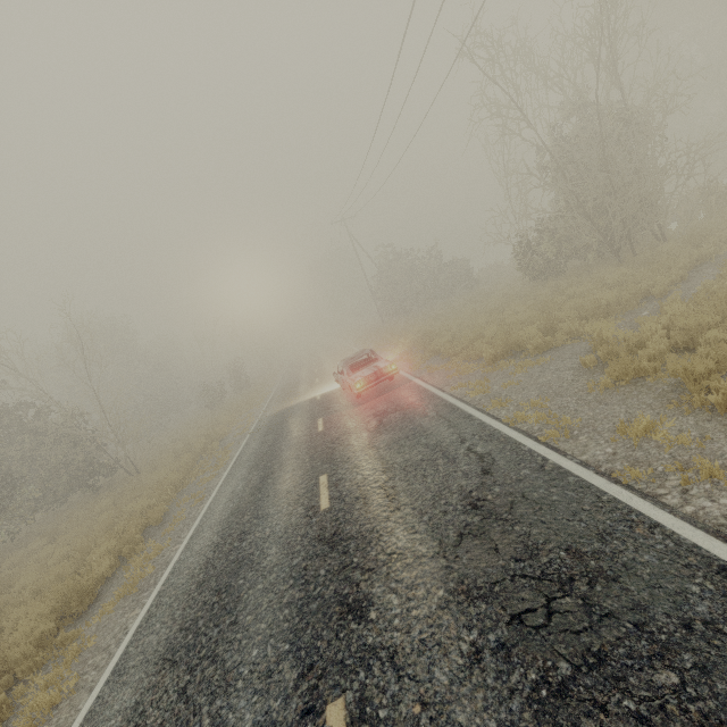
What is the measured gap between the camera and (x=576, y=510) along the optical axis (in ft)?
13.8

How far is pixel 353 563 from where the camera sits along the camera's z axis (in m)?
4.92

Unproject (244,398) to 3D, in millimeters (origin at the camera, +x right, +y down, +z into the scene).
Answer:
(-10021, 2925, 30688)

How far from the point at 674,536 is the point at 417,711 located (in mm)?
2809

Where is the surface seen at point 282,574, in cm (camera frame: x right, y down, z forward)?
(-121, 315, 543)

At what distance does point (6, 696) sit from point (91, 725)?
2.77m

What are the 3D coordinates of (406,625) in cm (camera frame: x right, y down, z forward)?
(43, 266, 370)

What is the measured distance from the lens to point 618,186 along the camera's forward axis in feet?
50.5

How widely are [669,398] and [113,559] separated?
1259 cm

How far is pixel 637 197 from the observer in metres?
14.0

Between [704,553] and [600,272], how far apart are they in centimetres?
1560

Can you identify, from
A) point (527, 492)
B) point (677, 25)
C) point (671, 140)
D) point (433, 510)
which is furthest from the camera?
point (671, 140)

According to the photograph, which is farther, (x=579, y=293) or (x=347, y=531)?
(x=579, y=293)

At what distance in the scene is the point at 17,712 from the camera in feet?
18.3

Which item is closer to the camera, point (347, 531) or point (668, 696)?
point (668, 696)

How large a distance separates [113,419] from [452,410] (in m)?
18.7

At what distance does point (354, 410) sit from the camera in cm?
1209

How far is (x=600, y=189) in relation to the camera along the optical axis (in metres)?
15.9

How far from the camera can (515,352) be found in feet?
36.8

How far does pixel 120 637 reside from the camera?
6.21 meters

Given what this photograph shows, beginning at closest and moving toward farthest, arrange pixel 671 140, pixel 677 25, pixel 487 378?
pixel 487 378 < pixel 677 25 < pixel 671 140

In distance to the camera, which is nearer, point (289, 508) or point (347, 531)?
point (347, 531)
